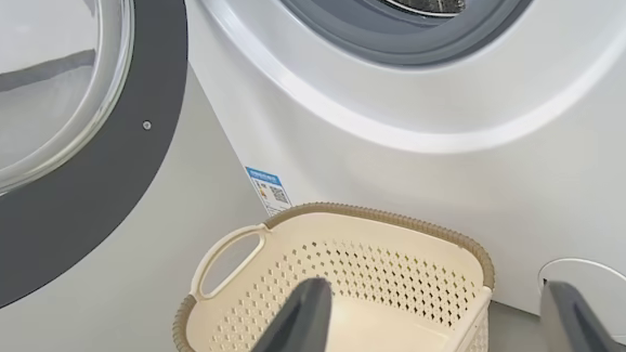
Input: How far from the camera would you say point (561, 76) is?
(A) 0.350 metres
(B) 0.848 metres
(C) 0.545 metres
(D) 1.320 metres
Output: (A) 0.350 metres
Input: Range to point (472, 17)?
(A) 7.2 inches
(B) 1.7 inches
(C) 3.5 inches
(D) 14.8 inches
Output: (D) 14.8 inches
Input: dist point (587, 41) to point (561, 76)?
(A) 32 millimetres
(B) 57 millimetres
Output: (A) 32 millimetres
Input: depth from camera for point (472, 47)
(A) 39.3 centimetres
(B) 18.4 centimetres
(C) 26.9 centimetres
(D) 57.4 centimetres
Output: (A) 39.3 centimetres
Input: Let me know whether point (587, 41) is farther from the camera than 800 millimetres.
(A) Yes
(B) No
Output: (B) No
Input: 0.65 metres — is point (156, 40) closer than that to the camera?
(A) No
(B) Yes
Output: (B) Yes
